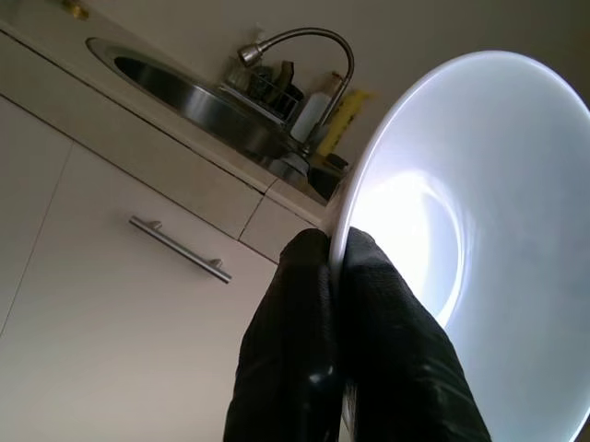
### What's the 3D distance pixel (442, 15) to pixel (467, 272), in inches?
About 34.9 inches.

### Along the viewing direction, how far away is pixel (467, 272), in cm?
About 16.0 centimeters.

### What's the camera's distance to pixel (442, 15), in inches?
About 33.7 inches.

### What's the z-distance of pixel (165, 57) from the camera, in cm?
About 91.2 centimeters.

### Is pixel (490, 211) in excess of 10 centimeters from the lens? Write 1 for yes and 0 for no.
1

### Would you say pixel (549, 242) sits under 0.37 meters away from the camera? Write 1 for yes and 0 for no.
1

